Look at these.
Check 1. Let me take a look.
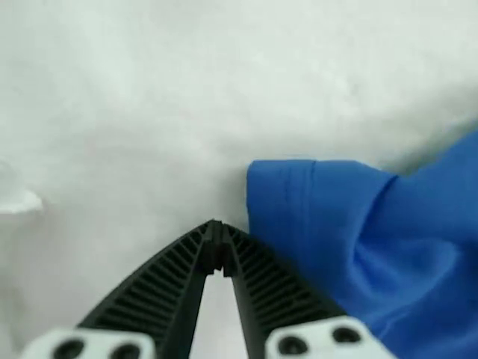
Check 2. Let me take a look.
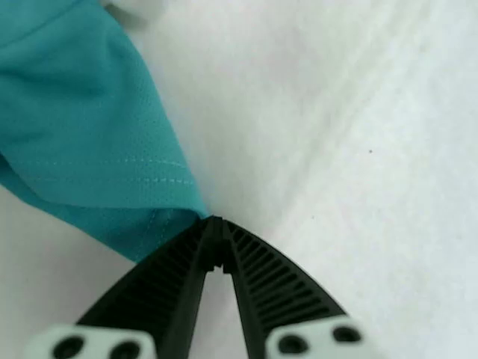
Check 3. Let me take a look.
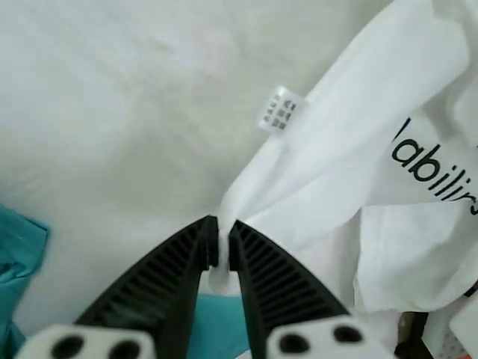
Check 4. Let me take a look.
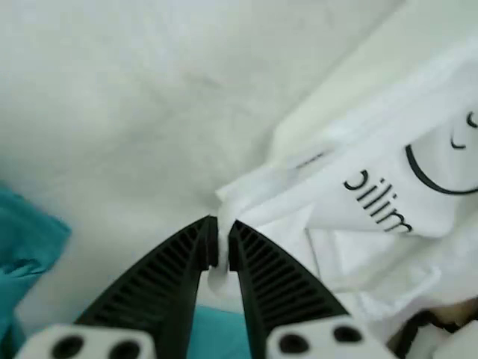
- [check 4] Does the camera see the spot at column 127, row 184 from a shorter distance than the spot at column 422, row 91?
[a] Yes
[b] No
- [b]
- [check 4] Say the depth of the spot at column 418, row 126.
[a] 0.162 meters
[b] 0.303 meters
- [a]
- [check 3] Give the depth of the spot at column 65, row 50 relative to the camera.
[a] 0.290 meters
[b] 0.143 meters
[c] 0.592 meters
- [b]
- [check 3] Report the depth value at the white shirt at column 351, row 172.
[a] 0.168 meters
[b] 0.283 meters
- [a]
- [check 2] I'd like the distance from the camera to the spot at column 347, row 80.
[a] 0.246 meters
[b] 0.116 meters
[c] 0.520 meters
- [b]
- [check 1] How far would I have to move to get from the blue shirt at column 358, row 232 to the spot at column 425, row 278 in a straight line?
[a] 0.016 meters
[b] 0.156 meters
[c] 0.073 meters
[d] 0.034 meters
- [d]
